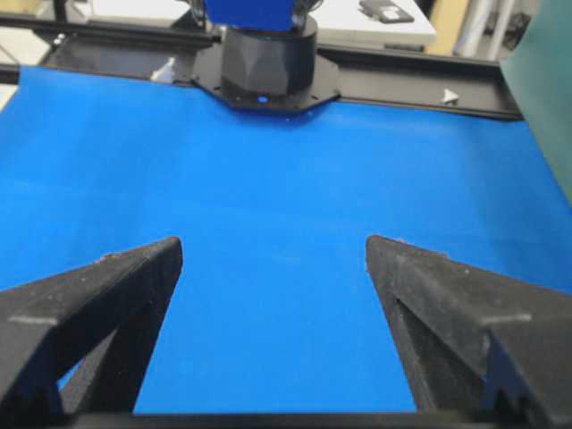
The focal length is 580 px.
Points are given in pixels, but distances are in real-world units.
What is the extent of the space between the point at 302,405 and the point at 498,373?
0.381 meters

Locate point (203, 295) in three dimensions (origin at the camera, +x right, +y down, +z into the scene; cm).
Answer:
(-6.9, 6.4, 50.9)

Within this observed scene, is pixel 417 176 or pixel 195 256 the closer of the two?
pixel 195 256

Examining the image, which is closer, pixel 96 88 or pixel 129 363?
pixel 129 363

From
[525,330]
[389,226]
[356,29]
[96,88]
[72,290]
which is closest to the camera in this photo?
[525,330]

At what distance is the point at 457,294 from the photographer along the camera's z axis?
100mm

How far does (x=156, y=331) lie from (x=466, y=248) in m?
0.514

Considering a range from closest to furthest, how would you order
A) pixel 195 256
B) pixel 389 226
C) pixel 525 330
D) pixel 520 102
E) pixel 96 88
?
1. pixel 525 330
2. pixel 195 256
3. pixel 389 226
4. pixel 96 88
5. pixel 520 102

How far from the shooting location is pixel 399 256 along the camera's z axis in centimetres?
12.9

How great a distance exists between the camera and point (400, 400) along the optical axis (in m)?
0.461

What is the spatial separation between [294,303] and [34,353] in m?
0.446

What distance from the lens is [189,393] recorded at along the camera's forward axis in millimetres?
435

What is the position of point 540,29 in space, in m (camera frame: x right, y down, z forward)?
(0.364, -0.271, 0.817)

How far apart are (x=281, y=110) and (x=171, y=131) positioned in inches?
5.55

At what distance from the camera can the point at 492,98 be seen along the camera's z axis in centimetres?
84.7

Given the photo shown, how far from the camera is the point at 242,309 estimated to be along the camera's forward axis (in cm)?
50.5

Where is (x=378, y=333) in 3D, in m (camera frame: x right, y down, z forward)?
(0.084, 0.098, 0.508)

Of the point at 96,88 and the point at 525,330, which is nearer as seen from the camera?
the point at 525,330

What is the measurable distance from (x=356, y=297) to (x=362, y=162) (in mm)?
207

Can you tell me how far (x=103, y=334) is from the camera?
105 millimetres

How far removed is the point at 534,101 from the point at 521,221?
23.5cm

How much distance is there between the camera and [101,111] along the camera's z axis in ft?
2.272

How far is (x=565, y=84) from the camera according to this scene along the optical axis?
0.731m
